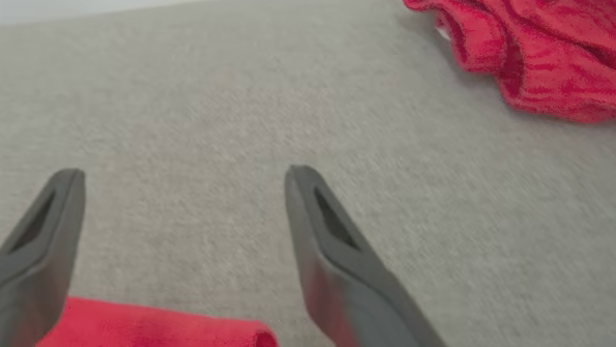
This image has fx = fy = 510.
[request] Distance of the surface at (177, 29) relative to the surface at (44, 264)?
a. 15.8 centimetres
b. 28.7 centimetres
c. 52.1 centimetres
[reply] b
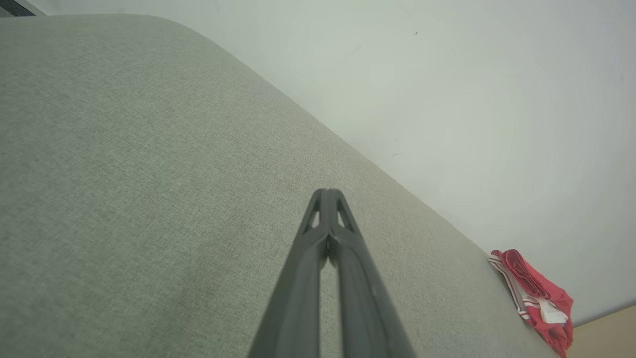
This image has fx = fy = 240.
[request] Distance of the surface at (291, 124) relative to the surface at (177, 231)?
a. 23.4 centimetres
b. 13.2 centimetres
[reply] a
